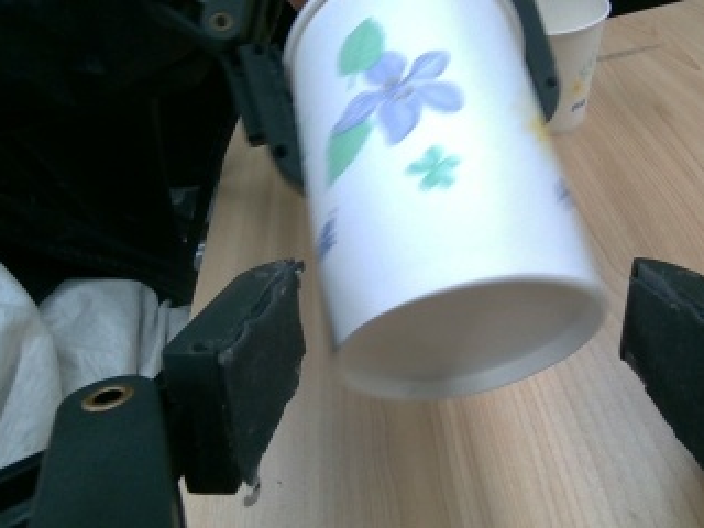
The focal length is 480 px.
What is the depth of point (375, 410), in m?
0.235
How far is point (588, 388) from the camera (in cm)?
22.3
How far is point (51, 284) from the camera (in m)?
0.307
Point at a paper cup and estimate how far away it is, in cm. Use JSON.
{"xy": [460, 280], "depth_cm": 8.0}
